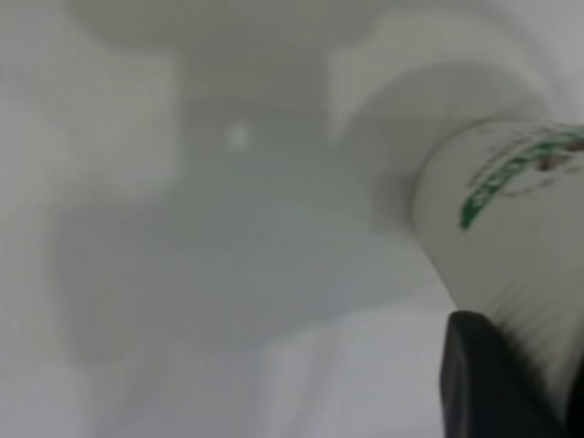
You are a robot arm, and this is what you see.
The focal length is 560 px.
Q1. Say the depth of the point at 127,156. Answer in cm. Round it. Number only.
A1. 20

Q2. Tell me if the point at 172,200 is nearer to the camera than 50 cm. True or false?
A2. True.

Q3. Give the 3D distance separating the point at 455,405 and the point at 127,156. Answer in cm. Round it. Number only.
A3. 14

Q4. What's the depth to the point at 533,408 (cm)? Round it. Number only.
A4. 9

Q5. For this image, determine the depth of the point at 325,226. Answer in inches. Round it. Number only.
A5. 8

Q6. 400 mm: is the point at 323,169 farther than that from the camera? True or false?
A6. False.

